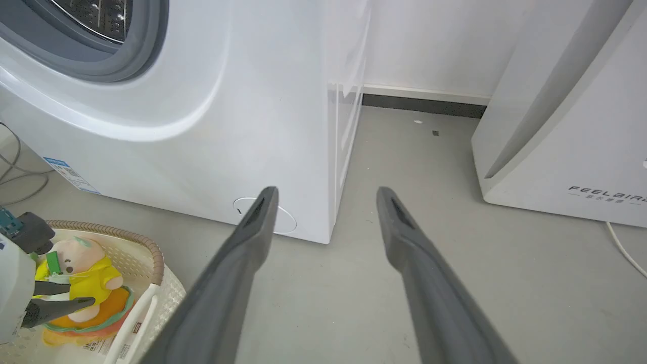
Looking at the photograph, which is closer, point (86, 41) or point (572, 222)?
point (86, 41)

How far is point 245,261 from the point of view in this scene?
0.08 meters

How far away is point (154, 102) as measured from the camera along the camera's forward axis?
0.31 m

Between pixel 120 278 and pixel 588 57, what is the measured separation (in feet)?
2.38

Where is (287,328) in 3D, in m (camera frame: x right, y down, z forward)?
(-0.057, 0.239, 0.396)

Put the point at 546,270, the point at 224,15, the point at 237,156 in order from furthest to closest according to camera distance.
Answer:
the point at 546,270 → the point at 237,156 → the point at 224,15

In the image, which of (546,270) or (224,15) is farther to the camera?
(546,270)

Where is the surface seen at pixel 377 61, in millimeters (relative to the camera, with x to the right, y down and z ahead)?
(152, -329, 693)

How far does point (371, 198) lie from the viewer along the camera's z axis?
56.0 centimetres

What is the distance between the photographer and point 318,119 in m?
0.25

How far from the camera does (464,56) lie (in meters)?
0.62

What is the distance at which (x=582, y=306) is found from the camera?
395 mm

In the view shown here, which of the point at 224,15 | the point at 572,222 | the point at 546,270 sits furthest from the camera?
the point at 572,222

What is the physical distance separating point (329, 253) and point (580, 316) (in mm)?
431

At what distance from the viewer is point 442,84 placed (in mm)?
690

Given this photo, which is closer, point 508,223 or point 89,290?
point 89,290

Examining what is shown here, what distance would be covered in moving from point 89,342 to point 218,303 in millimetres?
469

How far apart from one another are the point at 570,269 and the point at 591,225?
0.13 metres

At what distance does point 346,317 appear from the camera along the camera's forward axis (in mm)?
404

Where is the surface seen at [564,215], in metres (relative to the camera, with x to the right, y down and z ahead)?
(0.494, 0.073, 0.492)

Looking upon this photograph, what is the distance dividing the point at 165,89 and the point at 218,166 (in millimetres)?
113

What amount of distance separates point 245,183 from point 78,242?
25.4 centimetres

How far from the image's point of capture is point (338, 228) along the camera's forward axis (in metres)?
0.51
